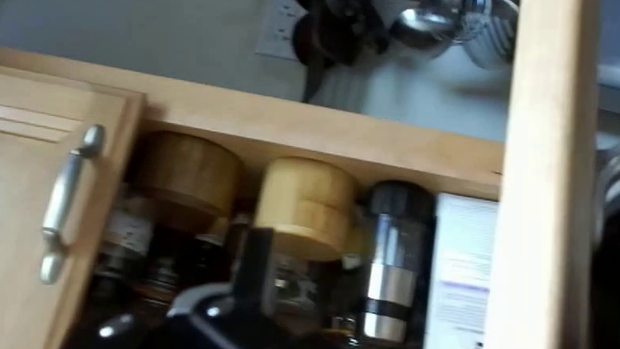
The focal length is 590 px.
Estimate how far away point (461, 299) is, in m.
0.48
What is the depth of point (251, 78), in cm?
85.7
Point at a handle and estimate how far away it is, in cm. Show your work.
Position in the image: (66, 182)
Edge pixels: (40, 278), (91, 126)
Apparent size = sqrt((91 - 40)^2 + (278 - 126)^2) = 160 px
Real size ≈ 11.9 cm
Distance from the camera = focal length * real size / apparent size = 590 * 11.9 / 160 = 43.9 cm
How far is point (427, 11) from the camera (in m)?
0.73
